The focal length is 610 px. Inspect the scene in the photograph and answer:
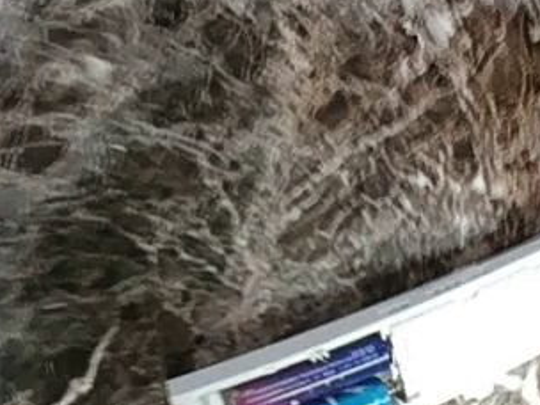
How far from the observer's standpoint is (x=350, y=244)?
0.18 m

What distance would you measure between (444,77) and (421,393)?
0.10 meters

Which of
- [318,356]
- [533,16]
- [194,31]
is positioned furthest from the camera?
[533,16]

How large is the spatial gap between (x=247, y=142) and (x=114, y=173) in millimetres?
39

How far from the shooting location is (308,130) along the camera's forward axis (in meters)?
0.18

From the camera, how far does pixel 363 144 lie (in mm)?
181

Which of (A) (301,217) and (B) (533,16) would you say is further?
(B) (533,16)

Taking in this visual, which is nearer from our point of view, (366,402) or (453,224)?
(366,402)

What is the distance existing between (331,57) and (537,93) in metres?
0.08

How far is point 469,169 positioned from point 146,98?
102mm

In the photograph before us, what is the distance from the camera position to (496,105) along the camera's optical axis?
0.631ft

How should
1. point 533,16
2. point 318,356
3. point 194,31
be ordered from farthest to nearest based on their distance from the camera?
1. point 533,16
2. point 194,31
3. point 318,356

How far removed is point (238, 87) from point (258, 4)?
1.07 inches

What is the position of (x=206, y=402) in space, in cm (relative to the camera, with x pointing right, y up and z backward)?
(-1.5, -5.0, -14.8)

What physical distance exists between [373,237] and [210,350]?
5.8cm

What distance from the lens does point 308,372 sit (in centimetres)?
15.0

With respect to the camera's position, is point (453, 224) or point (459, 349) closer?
point (459, 349)

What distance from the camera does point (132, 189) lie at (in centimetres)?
16.7

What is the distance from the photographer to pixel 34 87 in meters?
0.16

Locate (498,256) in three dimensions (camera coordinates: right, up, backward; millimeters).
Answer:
(67, -16, -170)

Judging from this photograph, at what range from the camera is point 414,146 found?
0.18 meters

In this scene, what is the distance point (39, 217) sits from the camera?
161 millimetres

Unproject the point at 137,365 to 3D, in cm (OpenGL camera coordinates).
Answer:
(-3.6, -4.6, -16.4)
